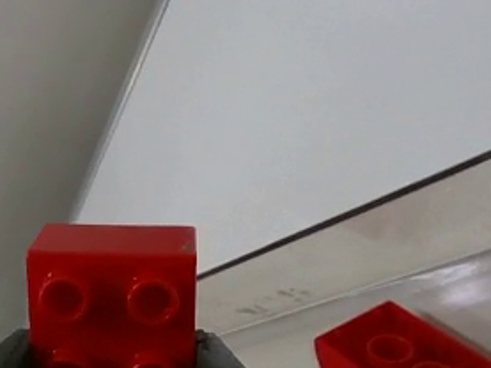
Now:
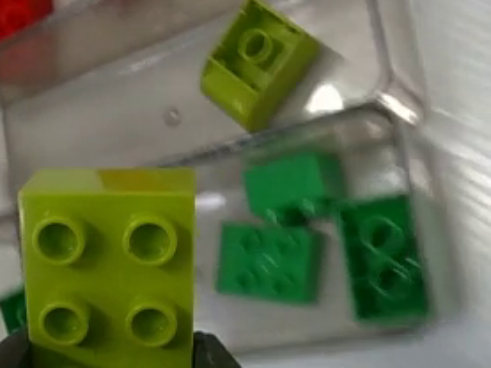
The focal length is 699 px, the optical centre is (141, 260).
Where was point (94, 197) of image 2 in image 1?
moved
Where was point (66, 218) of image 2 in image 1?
moved
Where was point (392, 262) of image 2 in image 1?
out of view
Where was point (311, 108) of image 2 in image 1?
out of view
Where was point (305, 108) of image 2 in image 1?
out of view
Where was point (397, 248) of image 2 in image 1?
out of view
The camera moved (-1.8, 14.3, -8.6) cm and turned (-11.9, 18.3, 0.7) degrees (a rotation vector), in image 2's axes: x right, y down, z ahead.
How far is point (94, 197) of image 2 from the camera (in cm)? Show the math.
Match in image 1: it moved, so can't triangulate
Estimated depth ≈ 12.2 cm
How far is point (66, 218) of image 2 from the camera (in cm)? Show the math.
Match in image 1: it moved, so can't triangulate
Estimated depth ≈ 12.1 cm
